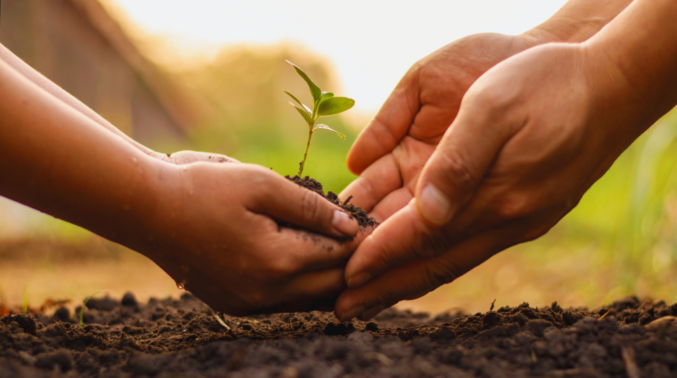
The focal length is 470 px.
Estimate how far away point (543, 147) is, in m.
0.211
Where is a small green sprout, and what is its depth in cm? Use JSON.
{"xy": [317, 109], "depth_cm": 28.5}
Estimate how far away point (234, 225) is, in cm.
20.6
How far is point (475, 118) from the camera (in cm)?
20.2
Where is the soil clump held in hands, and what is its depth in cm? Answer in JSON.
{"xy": [335, 200], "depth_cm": 26.6}
